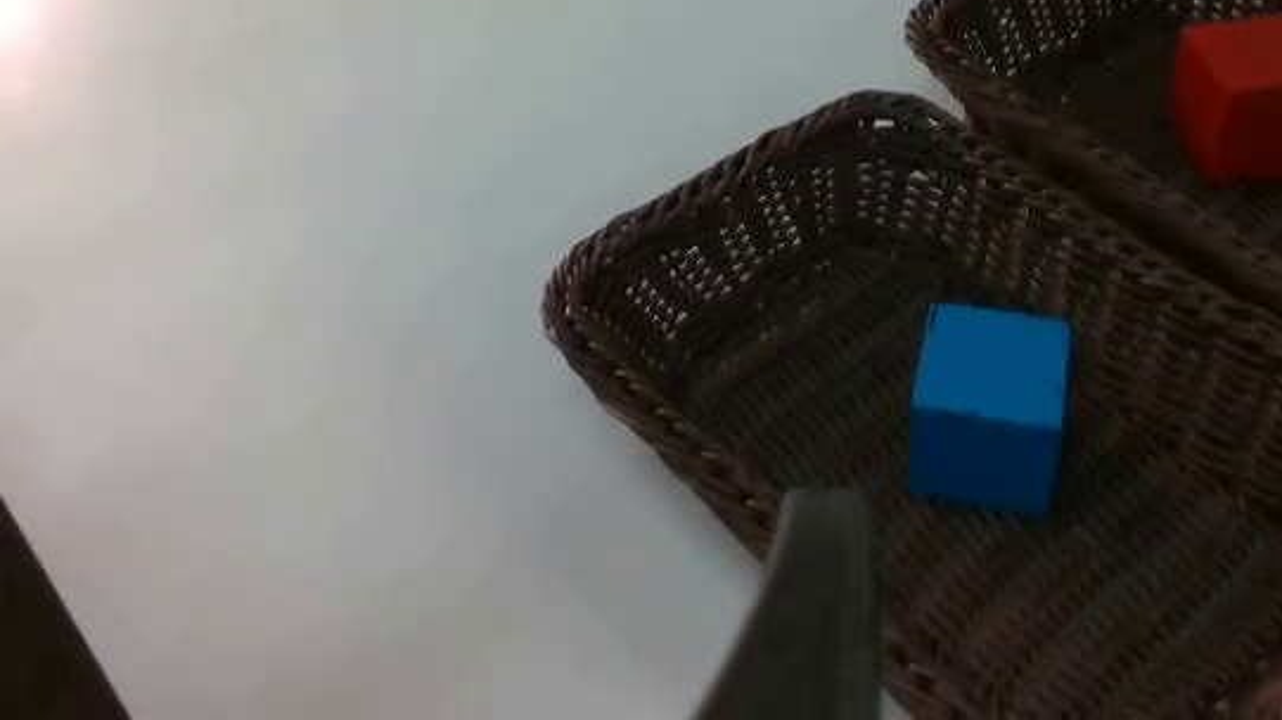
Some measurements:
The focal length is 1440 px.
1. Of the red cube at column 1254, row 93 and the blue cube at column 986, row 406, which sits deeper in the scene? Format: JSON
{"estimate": "red cube"}
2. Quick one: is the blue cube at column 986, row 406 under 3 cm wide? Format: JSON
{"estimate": false}
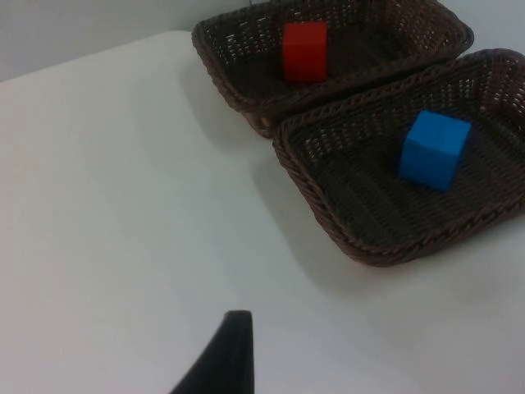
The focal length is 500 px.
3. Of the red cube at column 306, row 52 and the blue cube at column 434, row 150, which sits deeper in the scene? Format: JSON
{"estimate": "red cube"}
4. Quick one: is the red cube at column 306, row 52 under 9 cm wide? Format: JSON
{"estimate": true}
